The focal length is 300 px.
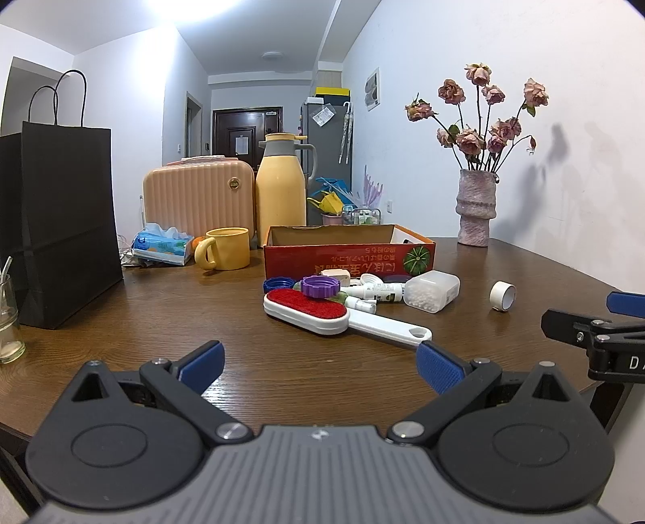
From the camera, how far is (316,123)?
3089 millimetres

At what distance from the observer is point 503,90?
0.84 meters

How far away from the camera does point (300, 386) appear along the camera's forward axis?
0.28 metres

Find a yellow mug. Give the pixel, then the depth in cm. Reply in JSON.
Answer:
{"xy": [224, 248], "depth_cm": 60.7}

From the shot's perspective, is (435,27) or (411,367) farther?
(435,27)

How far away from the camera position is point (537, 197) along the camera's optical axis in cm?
78.5

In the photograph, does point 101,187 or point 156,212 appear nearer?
point 101,187

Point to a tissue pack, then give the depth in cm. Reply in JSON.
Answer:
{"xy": [161, 244], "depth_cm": 62.3}

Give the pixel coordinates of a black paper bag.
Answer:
[56, 225]

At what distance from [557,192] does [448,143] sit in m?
0.39

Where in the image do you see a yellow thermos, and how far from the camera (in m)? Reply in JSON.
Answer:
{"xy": [281, 189], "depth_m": 0.761}

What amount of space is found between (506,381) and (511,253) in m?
0.89

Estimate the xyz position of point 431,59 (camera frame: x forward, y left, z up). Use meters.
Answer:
(1.302, -0.619, 1.173)

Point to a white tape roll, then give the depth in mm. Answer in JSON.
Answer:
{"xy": [502, 295], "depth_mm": 405}

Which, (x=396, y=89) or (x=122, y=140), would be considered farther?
(x=122, y=140)

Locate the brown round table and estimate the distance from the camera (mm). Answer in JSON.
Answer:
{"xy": [161, 315], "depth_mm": 413}

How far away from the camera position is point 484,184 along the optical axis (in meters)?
0.80

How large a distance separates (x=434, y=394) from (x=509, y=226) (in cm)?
95.0

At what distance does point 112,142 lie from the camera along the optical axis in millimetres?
2347

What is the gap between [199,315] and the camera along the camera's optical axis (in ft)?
1.37

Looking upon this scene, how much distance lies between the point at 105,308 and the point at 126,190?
279.5 centimetres

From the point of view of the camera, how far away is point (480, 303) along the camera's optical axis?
1.501 ft

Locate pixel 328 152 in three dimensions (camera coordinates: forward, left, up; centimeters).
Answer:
(321.0, -8.0, 130.2)
